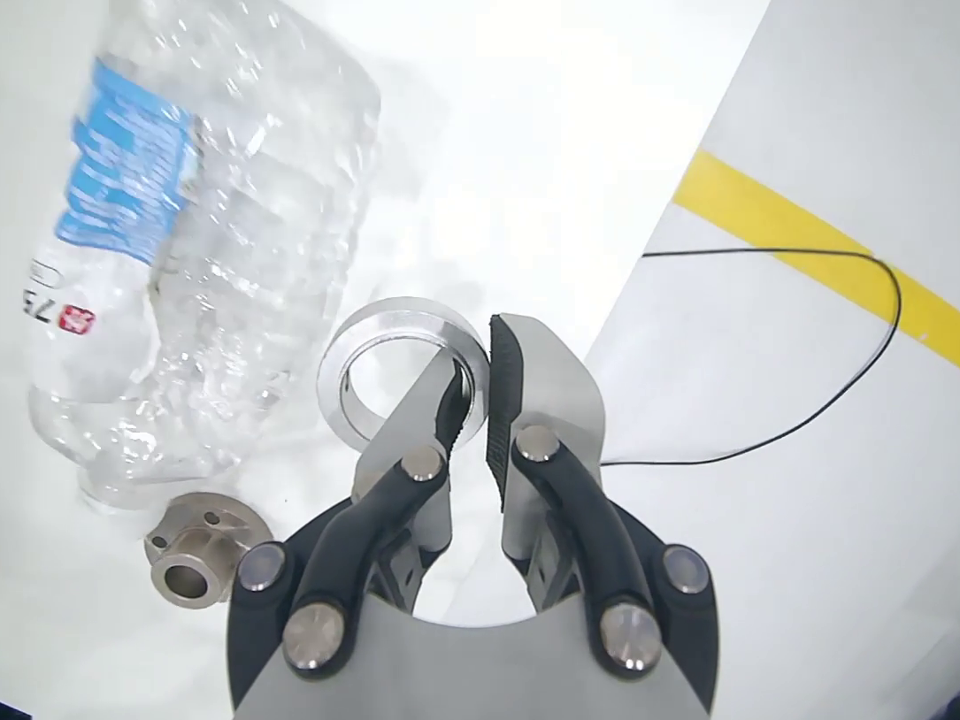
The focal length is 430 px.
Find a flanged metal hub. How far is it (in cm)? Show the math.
Location: (199, 554)
Opposite edges: (164, 598), (235, 500)
Apparent size = √((235 - 164)² + (598 - 500)²) = 121 px
Physical size ≈ 4.5 cm
Distance = focal length × physical size / apparent size = 430 × 4.5 / 121 = 16.0 cm
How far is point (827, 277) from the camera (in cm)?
79.3
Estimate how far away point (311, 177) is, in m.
0.116
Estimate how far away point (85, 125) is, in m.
0.091
